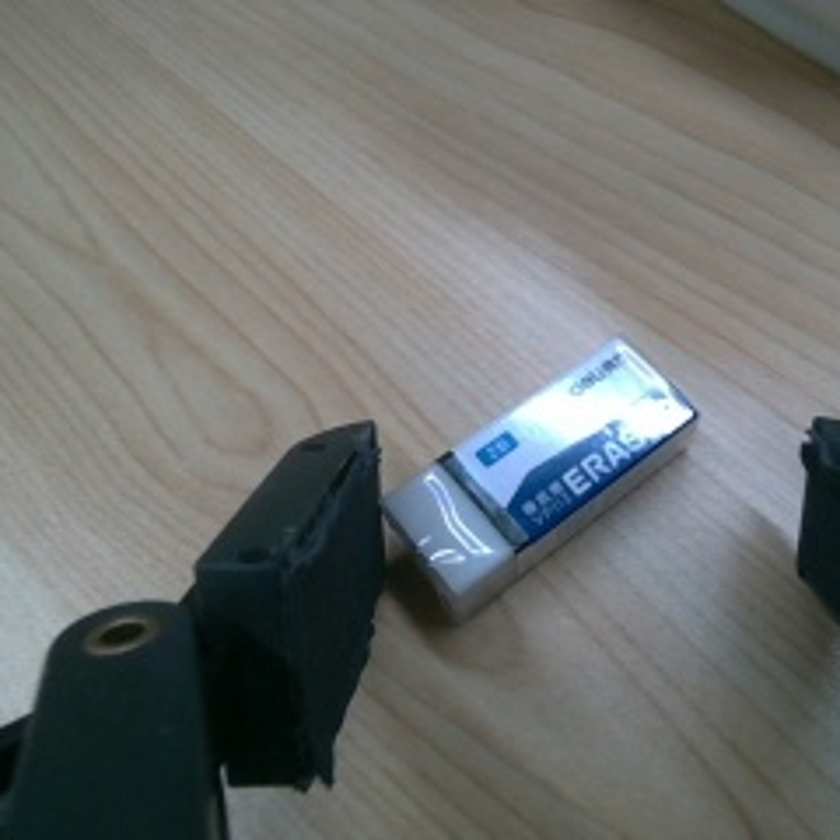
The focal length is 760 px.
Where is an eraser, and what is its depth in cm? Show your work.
Location: (498, 502)
Edge pixels: (417, 563), (669, 385)
Size in pixels = √((669 − 417)² + (563 − 385)²) = 309 px
Physical size ≈ 3.7 cm
Distance = focal length × physical size / size in pixels = 760 × 3.7 / 309 = 9.1 cm
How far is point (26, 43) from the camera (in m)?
0.165
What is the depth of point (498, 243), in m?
0.138
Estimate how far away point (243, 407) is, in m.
0.120
